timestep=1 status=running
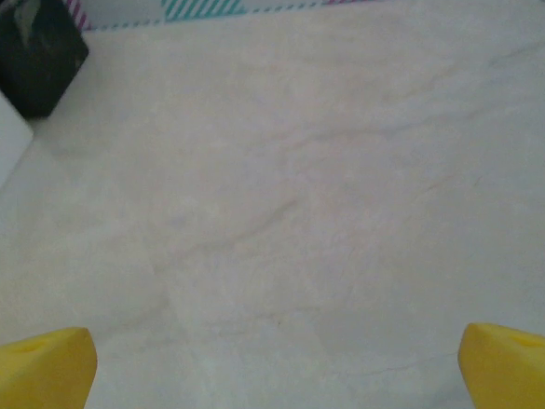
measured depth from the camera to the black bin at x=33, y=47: 283 millimetres
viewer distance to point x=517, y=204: 214 millimetres
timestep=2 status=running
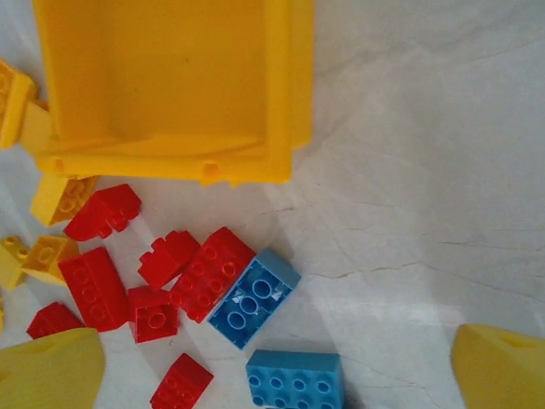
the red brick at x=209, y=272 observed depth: 242 millimetres
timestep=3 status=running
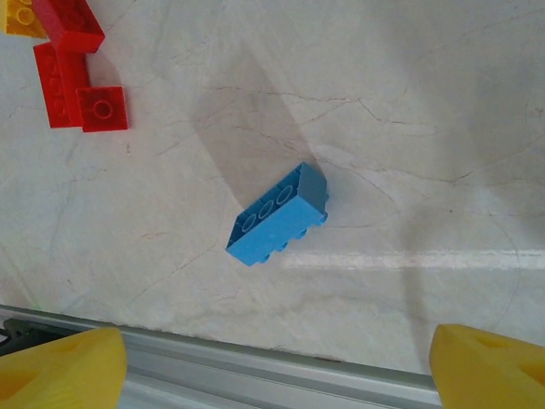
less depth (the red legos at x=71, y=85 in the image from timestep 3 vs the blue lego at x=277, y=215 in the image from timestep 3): The blue lego
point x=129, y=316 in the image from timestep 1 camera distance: 195 millimetres
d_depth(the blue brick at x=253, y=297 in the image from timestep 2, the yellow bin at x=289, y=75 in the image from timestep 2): 91 millimetres
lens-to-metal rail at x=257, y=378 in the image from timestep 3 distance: 284 millimetres
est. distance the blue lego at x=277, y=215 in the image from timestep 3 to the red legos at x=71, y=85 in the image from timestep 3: 205 millimetres
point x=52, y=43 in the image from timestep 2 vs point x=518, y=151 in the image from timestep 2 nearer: Point x=518, y=151 in the image from timestep 2
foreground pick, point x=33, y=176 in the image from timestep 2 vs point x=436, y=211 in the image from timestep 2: Point x=436, y=211 in the image from timestep 2
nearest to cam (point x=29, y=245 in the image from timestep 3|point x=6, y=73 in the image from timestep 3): Point x=6, y=73 in the image from timestep 3
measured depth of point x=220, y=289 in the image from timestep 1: 200 millimetres
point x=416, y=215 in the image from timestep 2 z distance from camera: 209 millimetres
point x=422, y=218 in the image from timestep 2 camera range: 208 millimetres
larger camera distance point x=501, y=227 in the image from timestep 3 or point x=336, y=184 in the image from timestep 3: Point x=336, y=184 in the image from timestep 3
